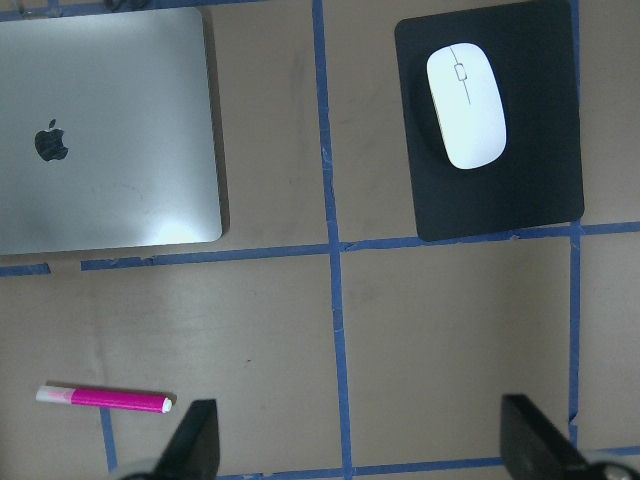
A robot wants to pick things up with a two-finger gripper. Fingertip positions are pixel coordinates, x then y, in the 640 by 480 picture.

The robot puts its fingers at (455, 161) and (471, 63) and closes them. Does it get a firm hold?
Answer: No

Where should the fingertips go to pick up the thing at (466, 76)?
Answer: [[421, 120], [504, 96]]

